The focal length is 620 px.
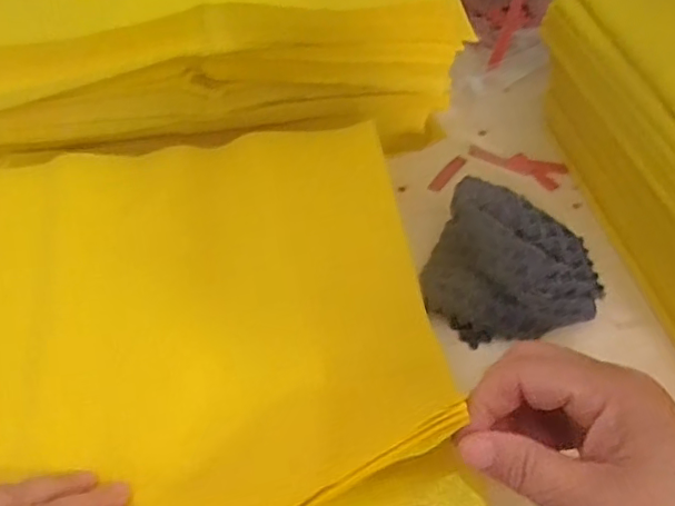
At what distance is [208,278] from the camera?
1.212ft

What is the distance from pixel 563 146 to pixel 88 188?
372mm

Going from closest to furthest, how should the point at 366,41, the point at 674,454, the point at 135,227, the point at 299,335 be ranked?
the point at 674,454
the point at 299,335
the point at 135,227
the point at 366,41

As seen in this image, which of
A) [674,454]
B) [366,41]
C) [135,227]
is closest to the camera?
[674,454]

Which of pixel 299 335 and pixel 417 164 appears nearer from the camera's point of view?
pixel 299 335

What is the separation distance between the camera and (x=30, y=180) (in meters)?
0.422

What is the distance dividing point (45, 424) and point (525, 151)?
41.6 cm

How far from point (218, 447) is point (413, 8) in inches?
11.94

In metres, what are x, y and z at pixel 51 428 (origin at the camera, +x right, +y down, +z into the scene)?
(-0.150, 0.092, 0.324)

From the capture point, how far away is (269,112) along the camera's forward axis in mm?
492

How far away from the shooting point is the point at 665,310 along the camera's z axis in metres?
0.424

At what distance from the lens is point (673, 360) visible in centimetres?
40.6

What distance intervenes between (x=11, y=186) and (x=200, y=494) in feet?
0.832

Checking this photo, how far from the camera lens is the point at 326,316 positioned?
0.350 metres

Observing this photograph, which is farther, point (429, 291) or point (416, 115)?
point (416, 115)

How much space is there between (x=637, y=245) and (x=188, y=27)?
0.341 m

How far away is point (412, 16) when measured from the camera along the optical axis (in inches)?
16.55

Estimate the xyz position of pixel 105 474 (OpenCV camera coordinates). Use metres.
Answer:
(-0.116, 0.110, 0.309)

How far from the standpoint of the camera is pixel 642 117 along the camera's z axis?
0.388m

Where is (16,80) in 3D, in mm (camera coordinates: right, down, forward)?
(-213, -114, 410)

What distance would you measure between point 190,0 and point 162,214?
141 mm

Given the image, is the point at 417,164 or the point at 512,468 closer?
the point at 512,468

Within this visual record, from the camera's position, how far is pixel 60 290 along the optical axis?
0.371 metres
